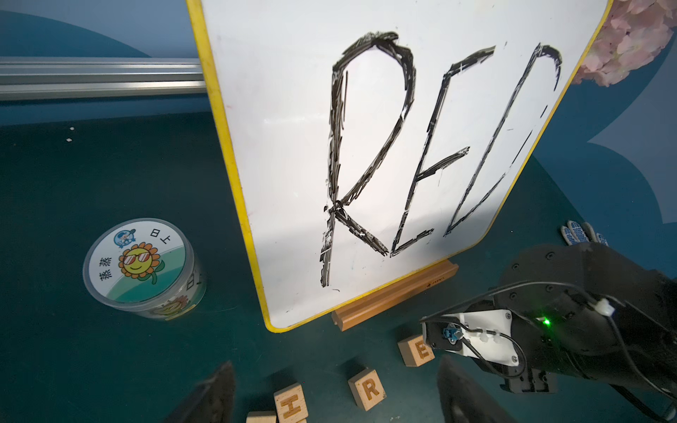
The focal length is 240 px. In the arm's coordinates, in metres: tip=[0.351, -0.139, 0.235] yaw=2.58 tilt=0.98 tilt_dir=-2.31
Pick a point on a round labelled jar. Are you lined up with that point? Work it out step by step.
Round labelled jar: at (142, 266)
Going straight down, the gripper lands at: (288, 364)
Offset right in the image ~ -0.146 m
Offset up in the image ~ 0.074 m
Image right, in the arm's axes = (cos(yaw), sin(yaw)) = (cos(2.58), sin(2.58)) = (-0.846, 0.533)
Image up, in the arm's axes = (-sin(yaw), cos(yaw)) = (-0.533, -0.846)
Move = offset right * image right + offset up * image up = -0.146 * (-0.846, 0.533) + 0.074 * (-0.533, -0.846) = (0.084, -0.140) m
New position = tip + move = (0.351, -0.139) + (0.084, -0.140) = (0.435, -0.279) m
Distance to move = sqrt(0.084**2 + (-0.140)**2) = 0.163 m
Lined up (within 0.02 m)? 0.163 >= 0.02, so no
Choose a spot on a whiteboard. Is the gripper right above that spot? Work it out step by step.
Whiteboard: at (386, 108)
Going straight down, the gripper lands at: (288, 364)
Offset right in the image ~ 0.035 m
Offset up in the image ~ 0.145 m
Image right, in the arm's axes = (cos(yaw), sin(yaw)) = (cos(2.58), sin(2.58)) = (-0.846, 0.533)
Image up, in the arm's axes = (-sin(yaw), cos(yaw)) = (-0.533, -0.846)
Move = offset right * image right + offset up * image up = 0.035 * (-0.846, 0.533) + 0.145 * (-0.533, -0.846) = (-0.107, -0.104) m
New position = tip + move = (0.351, -0.139) + (-0.107, -0.104) = (0.244, -0.243) m
Distance to move = sqrt((-0.107)**2 + (-0.104)**2) = 0.149 m
Lined up (within 0.02 m)? 0.149 >= 0.02, so no
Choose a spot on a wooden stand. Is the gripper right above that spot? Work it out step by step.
Wooden stand: at (363, 309)
Going straight down, the gripper lands at: (288, 364)
Offset right in the image ~ 0.077 m
Offset up in the image ~ 0.052 m
Image right, in the arm's axes = (cos(yaw), sin(yaw)) = (cos(2.58), sin(2.58)) = (-0.846, 0.533)
Image up, in the arm's axes = (-sin(yaw), cos(yaw)) = (-0.533, -0.846)
Move = offset right * image right + offset up * image up = 0.077 * (-0.846, 0.533) + 0.052 * (-0.533, -0.846) = (-0.093, -0.003) m
New position = tip + move = (0.351, -0.139) + (-0.093, -0.003) = (0.258, -0.142) m
Distance to move = sqrt((-0.093)**2 + (-0.003)**2) = 0.093 m
Lined up (within 0.02 m)? 0.093 >= 0.02, so no
